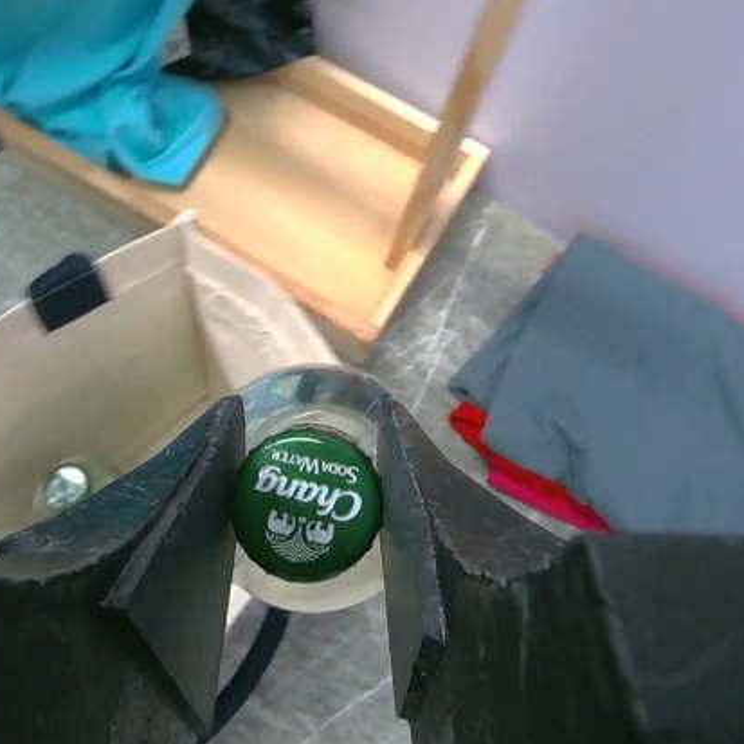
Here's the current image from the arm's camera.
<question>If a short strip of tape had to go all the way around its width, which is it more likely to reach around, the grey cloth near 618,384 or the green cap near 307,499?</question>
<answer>the green cap</answer>
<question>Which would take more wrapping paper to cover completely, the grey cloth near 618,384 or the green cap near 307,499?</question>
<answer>the grey cloth</answer>
